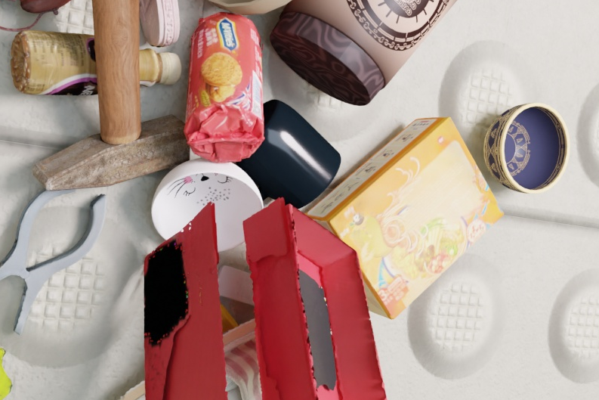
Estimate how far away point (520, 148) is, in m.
0.853
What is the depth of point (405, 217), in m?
0.771
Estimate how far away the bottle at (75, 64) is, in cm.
68.3
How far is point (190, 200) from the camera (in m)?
0.694
